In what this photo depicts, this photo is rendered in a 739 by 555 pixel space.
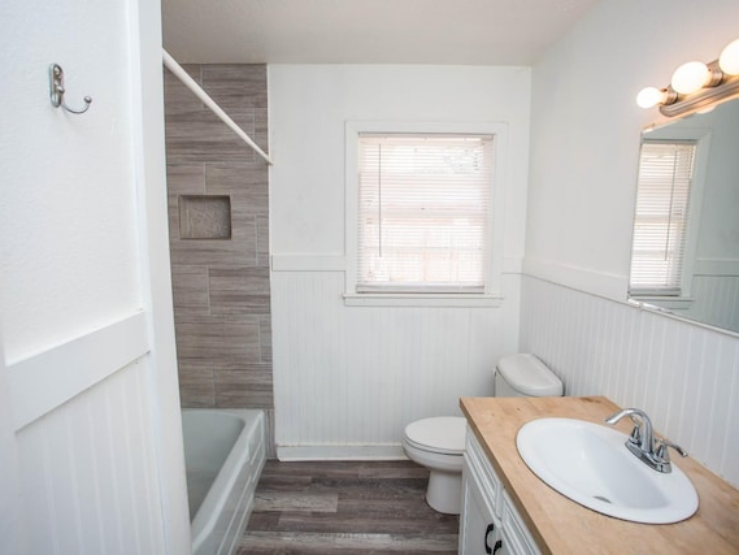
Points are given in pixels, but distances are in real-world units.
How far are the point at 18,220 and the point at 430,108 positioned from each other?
2042 mm

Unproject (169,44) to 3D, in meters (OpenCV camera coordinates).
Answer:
(-1.08, -1.25, 1.79)

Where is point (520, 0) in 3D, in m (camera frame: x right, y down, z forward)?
(0.64, -1.18, 1.47)

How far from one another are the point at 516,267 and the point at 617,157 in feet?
2.95

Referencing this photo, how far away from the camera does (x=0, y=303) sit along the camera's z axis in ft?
1.47

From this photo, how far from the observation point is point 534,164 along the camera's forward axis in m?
2.04

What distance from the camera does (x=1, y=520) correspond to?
0.42 meters

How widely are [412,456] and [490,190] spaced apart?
161cm

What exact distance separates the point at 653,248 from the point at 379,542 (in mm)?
1725

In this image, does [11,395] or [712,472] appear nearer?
[11,395]

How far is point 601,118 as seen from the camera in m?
1.46

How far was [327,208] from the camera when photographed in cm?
211

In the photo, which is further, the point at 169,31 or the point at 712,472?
the point at 169,31

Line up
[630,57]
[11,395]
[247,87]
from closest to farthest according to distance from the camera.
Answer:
1. [11,395]
2. [630,57]
3. [247,87]

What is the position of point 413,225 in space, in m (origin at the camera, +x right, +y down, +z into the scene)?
(0.27, -0.33, 2.18)

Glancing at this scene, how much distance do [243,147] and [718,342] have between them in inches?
88.6

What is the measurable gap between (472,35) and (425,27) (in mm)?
256

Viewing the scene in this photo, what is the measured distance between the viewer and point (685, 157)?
1084mm

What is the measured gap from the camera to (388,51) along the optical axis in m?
1.88

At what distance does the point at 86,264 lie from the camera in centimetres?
61

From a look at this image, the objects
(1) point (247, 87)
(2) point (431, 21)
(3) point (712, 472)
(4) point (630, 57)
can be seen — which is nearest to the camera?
(3) point (712, 472)

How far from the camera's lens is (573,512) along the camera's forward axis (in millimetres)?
819

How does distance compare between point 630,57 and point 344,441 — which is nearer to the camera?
point 630,57
